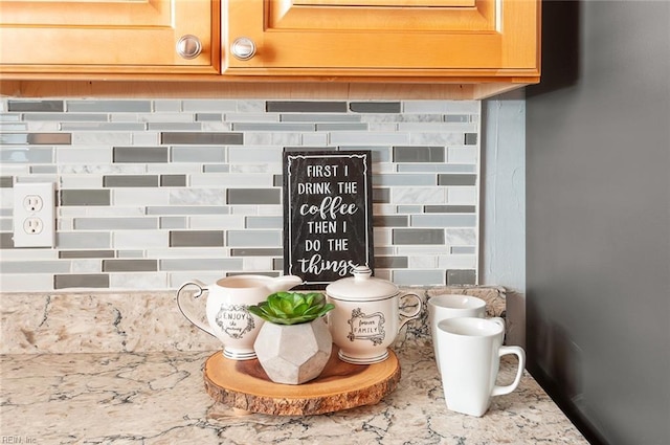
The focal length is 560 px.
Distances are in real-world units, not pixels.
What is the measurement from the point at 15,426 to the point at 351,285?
22.2 inches

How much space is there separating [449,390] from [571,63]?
59 cm

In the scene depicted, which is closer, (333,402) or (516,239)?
(333,402)

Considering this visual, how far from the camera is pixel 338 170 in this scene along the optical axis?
3.88 ft

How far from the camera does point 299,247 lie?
46.6 inches

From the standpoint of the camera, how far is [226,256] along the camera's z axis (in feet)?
3.93

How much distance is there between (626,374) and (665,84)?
15.7 inches

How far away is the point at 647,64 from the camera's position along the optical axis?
747 mm

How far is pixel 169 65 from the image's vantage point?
0.84 meters

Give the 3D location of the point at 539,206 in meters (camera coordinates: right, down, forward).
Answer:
(0.41, -0.03, 1.14)

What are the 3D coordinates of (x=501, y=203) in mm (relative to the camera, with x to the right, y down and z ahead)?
(361, -41, 1221)

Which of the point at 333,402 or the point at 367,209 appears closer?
the point at 333,402

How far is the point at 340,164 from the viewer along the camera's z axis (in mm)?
1183

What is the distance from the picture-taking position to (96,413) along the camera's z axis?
0.89 meters

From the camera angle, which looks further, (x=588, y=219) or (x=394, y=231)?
(x=394, y=231)

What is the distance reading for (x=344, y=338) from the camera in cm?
96

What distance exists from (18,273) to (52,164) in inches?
9.4

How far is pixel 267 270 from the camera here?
1200mm

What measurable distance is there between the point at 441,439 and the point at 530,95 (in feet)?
2.36

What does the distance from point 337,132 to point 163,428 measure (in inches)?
26.0

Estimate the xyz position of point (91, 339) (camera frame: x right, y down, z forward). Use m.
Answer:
(-0.50, 0.24, 1.16)
